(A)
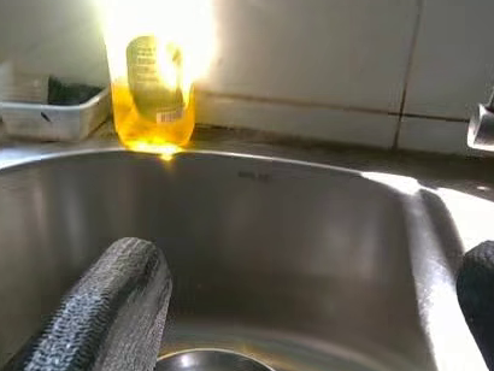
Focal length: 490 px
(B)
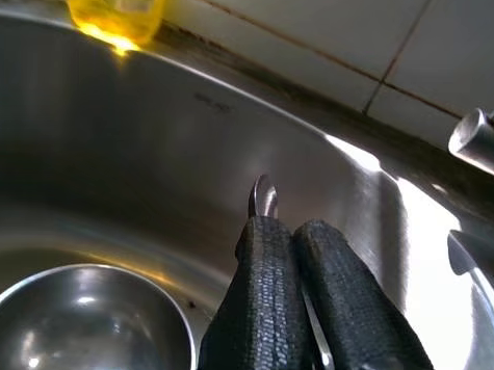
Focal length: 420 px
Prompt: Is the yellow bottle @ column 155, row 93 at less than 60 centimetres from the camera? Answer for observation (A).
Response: Yes.

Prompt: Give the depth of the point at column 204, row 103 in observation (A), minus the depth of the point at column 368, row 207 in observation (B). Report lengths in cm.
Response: 17.1

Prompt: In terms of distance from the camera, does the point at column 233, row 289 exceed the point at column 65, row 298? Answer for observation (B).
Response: No.

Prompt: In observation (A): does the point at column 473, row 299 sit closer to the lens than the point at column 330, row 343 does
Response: Yes.

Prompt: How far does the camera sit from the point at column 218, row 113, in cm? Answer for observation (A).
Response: 49.1

